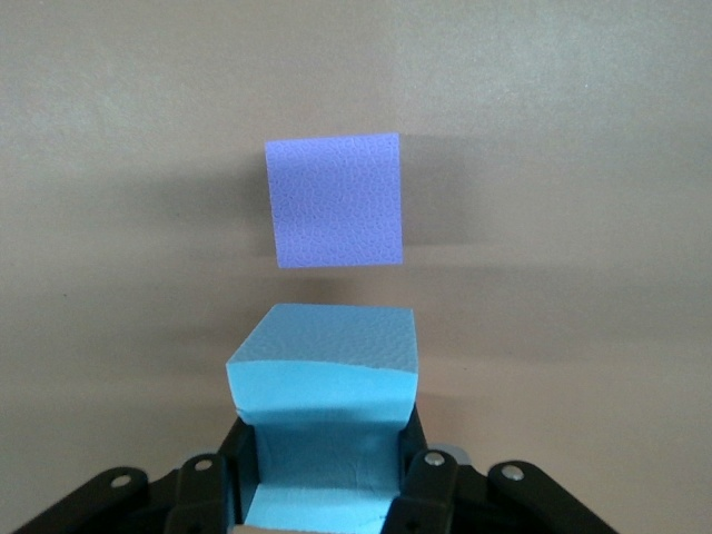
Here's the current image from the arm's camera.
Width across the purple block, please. 2.3 inches
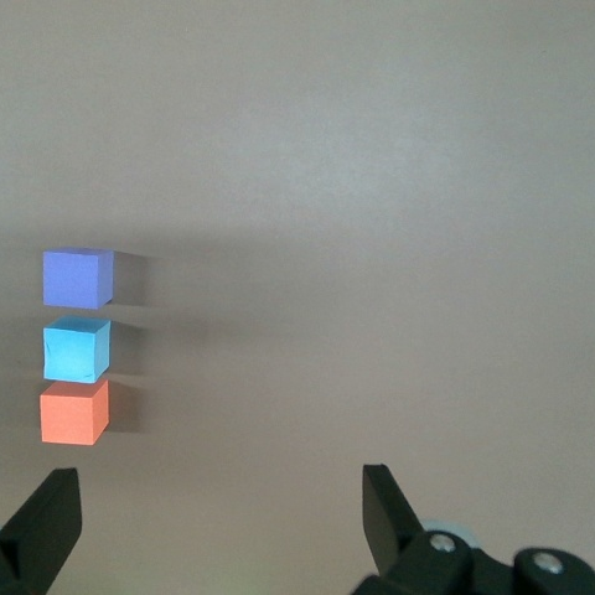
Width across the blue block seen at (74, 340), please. 2.8 inches
